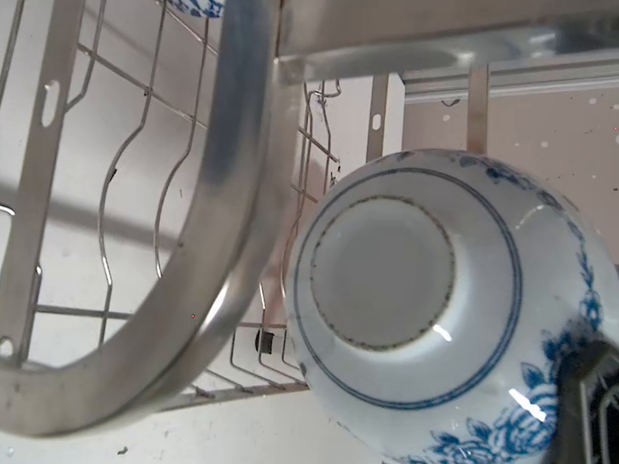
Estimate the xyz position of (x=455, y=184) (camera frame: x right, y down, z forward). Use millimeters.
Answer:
(43, -15, 177)

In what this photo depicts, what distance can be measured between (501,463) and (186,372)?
122 millimetres

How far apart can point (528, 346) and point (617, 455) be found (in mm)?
67

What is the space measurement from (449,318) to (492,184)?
4.5cm

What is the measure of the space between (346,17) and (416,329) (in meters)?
0.10

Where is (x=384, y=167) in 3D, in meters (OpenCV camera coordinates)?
(0.023, -0.021, 0.188)

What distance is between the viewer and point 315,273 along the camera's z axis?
0.18m

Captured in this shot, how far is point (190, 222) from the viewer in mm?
86

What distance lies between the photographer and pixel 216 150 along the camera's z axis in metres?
0.09

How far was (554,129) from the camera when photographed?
0.84m

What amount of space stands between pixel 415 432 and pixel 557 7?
12.8 centimetres

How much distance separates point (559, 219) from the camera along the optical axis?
17.9 centimetres

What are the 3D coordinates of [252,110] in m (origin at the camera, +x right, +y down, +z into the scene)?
(-0.010, -0.019, 0.085)

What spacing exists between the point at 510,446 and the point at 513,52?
0.406 feet

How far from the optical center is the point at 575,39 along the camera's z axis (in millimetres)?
77

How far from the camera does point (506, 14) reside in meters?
0.08

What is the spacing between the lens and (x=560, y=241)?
0.570 feet

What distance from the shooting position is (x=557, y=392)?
168 millimetres
